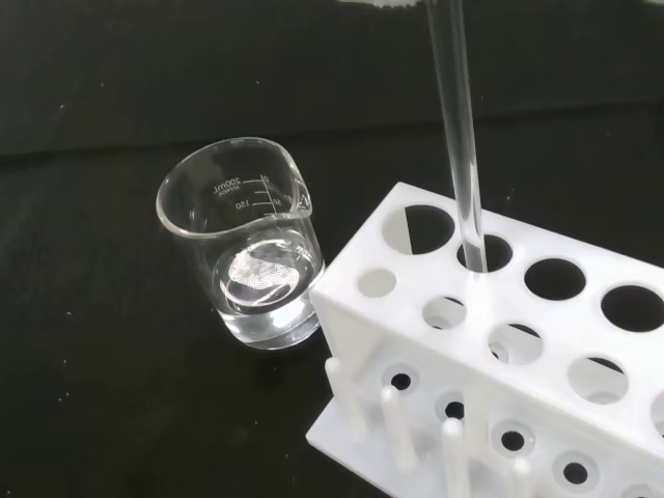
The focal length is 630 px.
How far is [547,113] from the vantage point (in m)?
0.434

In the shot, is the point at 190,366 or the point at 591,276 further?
the point at 190,366

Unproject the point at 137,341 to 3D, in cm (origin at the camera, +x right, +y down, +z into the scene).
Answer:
(-11.5, 5.4, 37.2)

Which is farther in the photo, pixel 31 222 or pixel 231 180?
pixel 31 222

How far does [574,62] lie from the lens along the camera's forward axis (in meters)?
0.465

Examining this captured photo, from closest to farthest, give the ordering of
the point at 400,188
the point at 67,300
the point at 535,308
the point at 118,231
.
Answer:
the point at 535,308
the point at 400,188
the point at 67,300
the point at 118,231

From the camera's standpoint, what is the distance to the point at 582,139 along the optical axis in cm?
41.1

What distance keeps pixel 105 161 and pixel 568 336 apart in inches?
15.24

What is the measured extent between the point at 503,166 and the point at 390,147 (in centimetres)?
7.9

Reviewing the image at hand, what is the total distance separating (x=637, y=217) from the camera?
0.363m

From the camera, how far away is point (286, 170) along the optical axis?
30.6 cm

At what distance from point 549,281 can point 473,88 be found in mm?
240

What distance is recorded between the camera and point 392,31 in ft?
1.768

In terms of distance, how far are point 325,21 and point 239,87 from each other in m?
0.108

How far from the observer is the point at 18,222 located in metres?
0.465

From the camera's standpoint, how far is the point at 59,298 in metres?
0.407

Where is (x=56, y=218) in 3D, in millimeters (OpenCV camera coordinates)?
(-200, -23, 459)

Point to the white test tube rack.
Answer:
(519,362)
